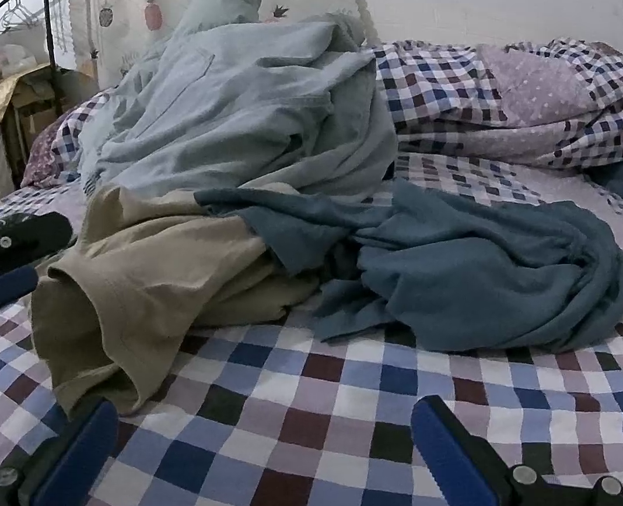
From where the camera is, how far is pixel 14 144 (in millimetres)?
1051

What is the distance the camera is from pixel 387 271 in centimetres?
25.1

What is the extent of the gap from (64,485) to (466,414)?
211mm

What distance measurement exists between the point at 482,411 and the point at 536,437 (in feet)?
0.145

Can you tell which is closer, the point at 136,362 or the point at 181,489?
the point at 181,489

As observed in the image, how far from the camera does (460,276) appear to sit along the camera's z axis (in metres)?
0.236

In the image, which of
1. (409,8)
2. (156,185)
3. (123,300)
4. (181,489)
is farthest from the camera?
(409,8)

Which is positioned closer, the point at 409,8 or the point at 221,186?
the point at 221,186

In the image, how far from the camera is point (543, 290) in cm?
25.2

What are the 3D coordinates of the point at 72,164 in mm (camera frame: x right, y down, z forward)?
(-621, -259, 782)

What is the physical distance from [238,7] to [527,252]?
0.607 m

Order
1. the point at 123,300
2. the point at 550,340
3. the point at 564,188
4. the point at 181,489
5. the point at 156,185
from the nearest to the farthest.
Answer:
the point at 181,489 < the point at 123,300 < the point at 550,340 < the point at 156,185 < the point at 564,188

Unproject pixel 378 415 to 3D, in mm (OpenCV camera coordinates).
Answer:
(41, 92, 191)

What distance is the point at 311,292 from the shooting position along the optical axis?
11.60 inches

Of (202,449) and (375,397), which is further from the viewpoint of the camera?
(375,397)

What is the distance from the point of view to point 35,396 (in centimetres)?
18.0

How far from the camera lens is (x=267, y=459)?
0.158 meters

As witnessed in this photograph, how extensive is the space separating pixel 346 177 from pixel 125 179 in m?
0.266

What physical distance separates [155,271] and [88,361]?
0.081m

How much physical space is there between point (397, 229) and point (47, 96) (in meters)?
1.578

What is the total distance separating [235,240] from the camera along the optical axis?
247 mm

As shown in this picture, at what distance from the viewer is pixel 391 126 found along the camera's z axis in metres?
0.468

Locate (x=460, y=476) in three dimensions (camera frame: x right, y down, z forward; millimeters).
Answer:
(40, 55, 73)
